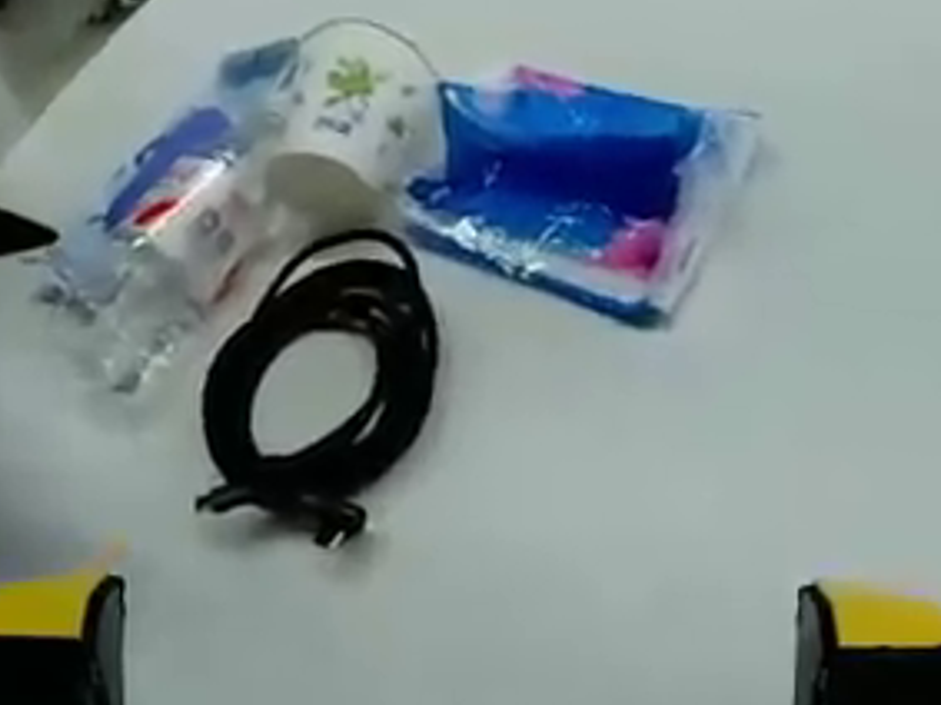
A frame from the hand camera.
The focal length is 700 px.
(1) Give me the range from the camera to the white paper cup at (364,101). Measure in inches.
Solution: 12.3
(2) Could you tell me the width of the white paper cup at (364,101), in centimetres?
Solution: 7.1
